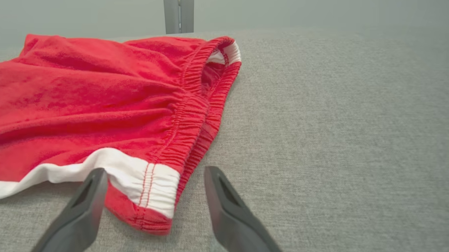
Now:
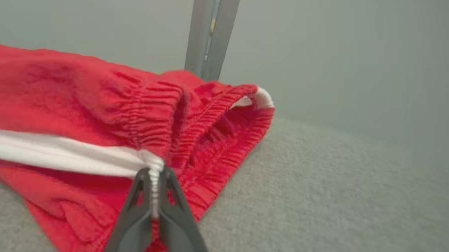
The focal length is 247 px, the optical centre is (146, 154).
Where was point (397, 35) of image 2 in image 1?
out of view
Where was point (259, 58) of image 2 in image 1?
[225, 3]
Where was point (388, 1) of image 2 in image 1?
out of view
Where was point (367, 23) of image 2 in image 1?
out of view
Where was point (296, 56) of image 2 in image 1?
out of view
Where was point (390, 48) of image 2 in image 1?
out of view
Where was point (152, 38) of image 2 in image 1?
[143, 9]
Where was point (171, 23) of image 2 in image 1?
out of view
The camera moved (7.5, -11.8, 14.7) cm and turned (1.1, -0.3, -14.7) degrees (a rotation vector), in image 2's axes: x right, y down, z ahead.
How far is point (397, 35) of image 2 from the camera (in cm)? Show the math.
Same point in image 1: out of view, so can't triangulate
Depth ≈ 35.7 cm
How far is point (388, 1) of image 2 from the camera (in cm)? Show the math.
Same point in image 1: out of view, so can't triangulate
Depth ≈ 33.6 cm
